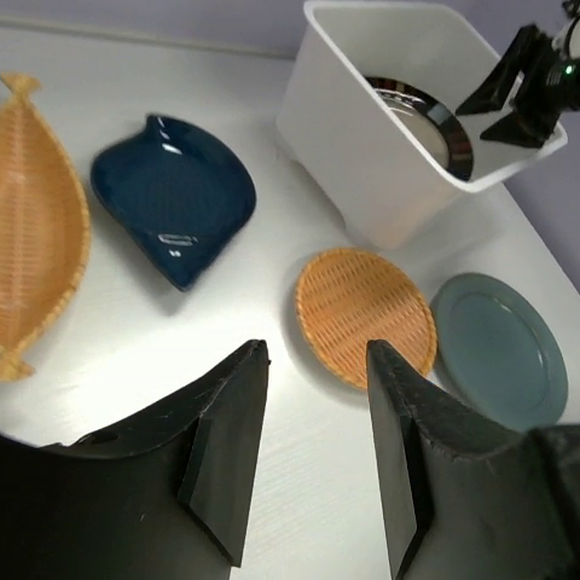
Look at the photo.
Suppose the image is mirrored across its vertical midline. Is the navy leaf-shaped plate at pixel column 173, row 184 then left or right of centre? Right.
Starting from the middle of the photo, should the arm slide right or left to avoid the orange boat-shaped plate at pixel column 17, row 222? Right.
